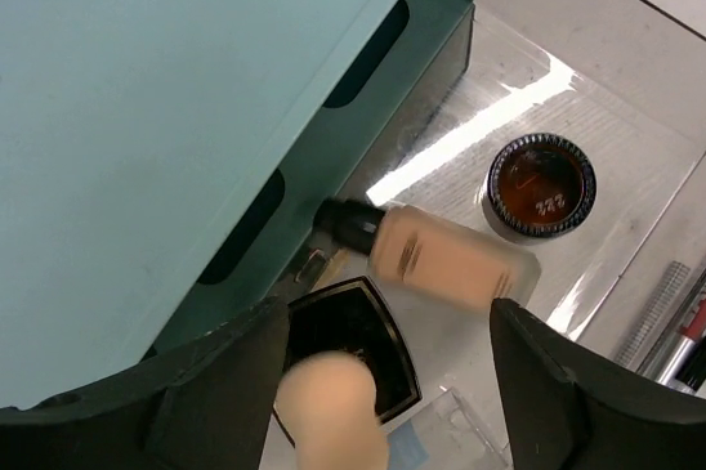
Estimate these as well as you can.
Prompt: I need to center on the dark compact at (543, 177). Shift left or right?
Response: Hmm, right.

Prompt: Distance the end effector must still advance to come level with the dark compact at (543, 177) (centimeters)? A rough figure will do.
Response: Around 8 cm to go.

